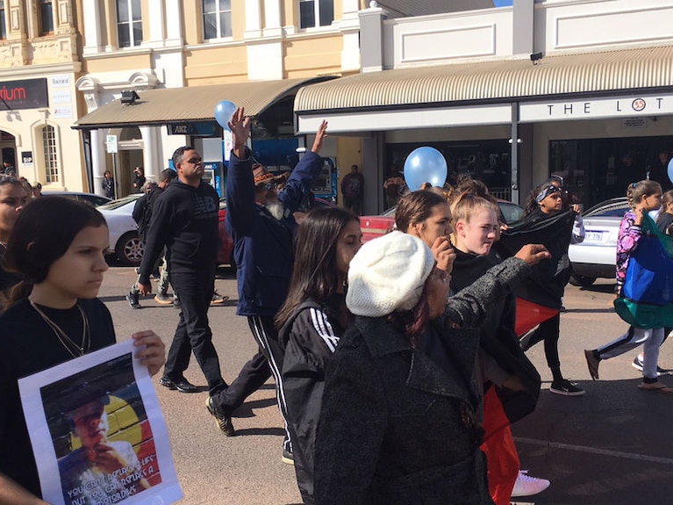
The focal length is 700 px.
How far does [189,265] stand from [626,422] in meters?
3.42

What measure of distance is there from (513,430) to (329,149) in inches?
630

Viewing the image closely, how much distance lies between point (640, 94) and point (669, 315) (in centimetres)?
881

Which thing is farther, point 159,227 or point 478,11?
point 478,11

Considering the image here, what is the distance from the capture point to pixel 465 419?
1.98 metres

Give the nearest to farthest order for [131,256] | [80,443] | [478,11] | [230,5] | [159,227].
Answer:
1. [80,443]
2. [159,227]
3. [131,256]
4. [478,11]
5. [230,5]

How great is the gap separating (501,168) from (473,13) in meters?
3.91

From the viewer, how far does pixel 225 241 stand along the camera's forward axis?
11.6m

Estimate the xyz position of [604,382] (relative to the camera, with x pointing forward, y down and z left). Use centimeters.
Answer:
(596, 109, -226)

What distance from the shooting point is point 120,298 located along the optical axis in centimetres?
1042

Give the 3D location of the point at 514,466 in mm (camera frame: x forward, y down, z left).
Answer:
(3499, 1062, -883)

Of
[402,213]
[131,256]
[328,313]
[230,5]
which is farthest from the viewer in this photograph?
[230,5]

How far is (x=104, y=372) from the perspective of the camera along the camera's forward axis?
194 cm

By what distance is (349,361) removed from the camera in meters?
1.90

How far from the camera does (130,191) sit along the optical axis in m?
24.3

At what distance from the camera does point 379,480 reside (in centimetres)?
195

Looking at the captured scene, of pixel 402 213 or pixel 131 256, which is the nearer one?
pixel 402 213

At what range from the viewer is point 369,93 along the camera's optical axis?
1555 cm

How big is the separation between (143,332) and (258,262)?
2.41m

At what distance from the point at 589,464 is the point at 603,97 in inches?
421

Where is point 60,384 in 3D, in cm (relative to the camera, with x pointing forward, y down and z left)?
(184, 35, 72)

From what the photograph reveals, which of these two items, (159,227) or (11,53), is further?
(11,53)

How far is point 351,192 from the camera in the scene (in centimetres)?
1910
